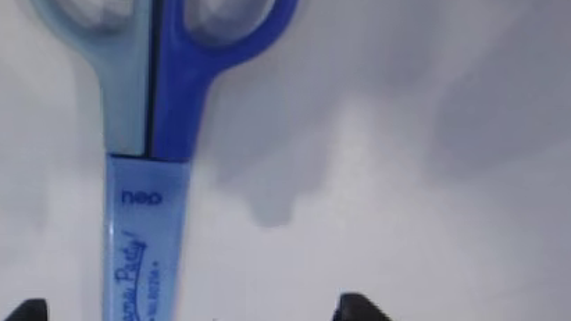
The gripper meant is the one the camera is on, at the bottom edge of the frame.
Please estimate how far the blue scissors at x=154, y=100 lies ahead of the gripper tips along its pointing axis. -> 35 mm
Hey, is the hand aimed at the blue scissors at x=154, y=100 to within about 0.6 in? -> no
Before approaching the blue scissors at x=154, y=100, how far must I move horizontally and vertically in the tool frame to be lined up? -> left by 6 mm; up by 28 mm
